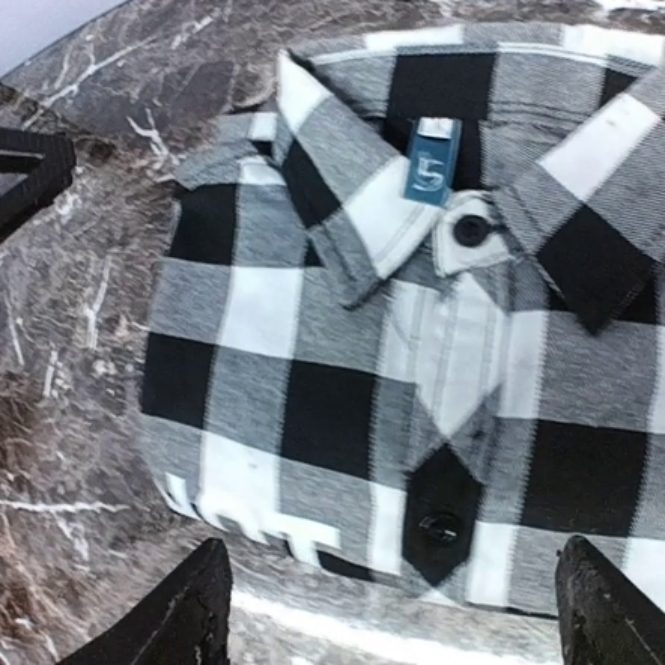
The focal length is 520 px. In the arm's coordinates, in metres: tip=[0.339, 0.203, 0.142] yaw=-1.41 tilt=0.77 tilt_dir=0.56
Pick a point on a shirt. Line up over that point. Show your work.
Shirt: at (411, 393)
Spot straight below the gripper: (467, 516)
Offset right in the picture ≈ -0.016 m
Offset up in the picture ≈ 0.040 m
Picture right, in the arm's axes = (cos(yaw), sin(yaw)) = (cos(-1.41), sin(-1.41)) = (0.160, -0.987)
Picture up, in the arm's axes = (-sin(yaw), cos(yaw)) = (0.987, 0.160)
Move = offset right × picture right + offset up × picture up = -0.016 × (0.160, -0.987) + 0.040 × (0.987, 0.160) = (0.037, 0.022) m
Goal = tip + move = (0.339, 0.203) + (0.037, 0.022) = (0.376, 0.225) m
Distance to move = √(0.037² + 0.022²) = 0.043 m
Lined up to begin with (within 0.02 m)? 0.043 ≥ 0.02, so no
